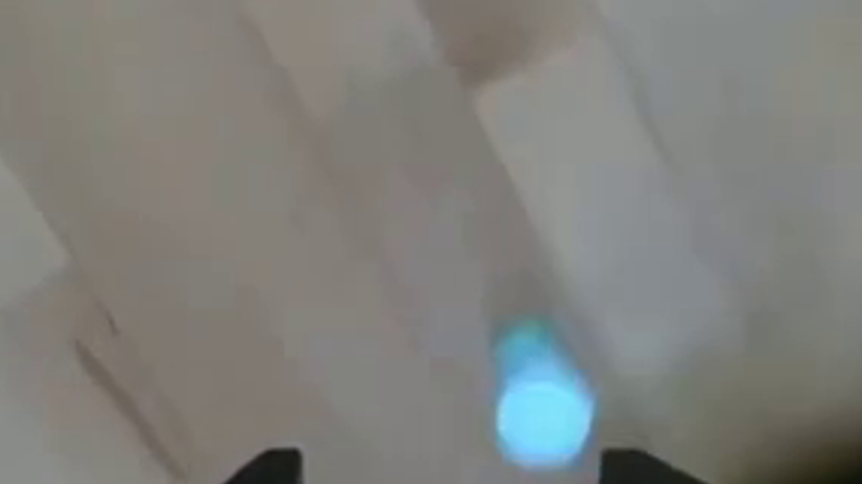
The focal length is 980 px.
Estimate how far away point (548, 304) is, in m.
0.339
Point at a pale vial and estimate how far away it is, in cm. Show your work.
Pixel: (539, 409)
Endpoints: (497, 394), (591, 394)
Apparent span = 591 - 497 = 94 px
True span ≈ 2.7 cm
Depth = focal length × true span / apparent span = 980 × 2.7 / 94 = 28.1 cm
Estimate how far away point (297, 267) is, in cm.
34.2
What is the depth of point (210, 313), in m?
0.349
